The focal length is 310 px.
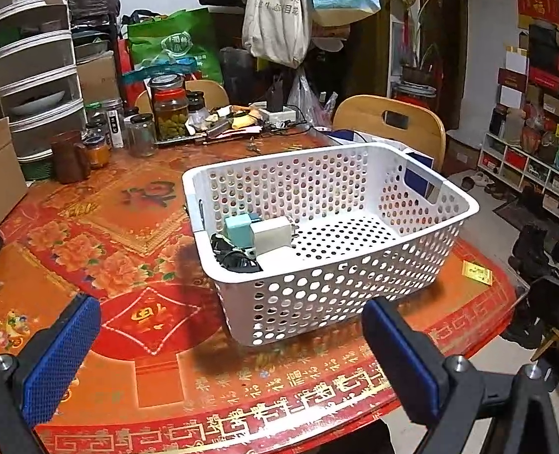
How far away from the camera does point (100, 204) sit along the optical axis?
1.778 ft

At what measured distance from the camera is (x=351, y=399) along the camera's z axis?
26.4cm

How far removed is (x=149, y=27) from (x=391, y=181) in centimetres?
122.3

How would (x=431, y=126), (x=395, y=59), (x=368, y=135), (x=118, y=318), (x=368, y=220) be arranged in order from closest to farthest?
(x=118, y=318) → (x=368, y=220) → (x=431, y=126) → (x=368, y=135) → (x=395, y=59)

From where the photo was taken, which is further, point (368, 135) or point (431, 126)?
point (368, 135)

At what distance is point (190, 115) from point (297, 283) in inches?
28.91

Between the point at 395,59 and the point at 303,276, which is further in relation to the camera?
the point at 395,59

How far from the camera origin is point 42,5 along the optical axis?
0.423 metres

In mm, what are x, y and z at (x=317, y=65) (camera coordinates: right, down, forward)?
(182, -684, 1189)

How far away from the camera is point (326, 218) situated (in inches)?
19.29

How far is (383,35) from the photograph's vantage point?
6.344ft

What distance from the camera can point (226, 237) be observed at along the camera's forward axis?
425 mm

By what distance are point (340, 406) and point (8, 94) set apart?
0.919 meters

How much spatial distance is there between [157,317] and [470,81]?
3.539 m

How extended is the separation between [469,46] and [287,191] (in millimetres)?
3409

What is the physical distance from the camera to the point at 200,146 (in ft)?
2.607

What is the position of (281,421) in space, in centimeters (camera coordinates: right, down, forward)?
(0.9, 18.2, 24.6)

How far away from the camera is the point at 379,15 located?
1824 mm

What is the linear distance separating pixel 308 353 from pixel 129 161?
26.01 inches

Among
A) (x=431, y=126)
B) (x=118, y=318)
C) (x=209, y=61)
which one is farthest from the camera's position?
(x=209, y=61)

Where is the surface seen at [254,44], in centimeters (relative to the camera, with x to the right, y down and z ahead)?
(-7.1, -65.9, 97.4)

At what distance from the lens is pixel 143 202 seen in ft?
1.816

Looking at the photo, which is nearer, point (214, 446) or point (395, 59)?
point (214, 446)
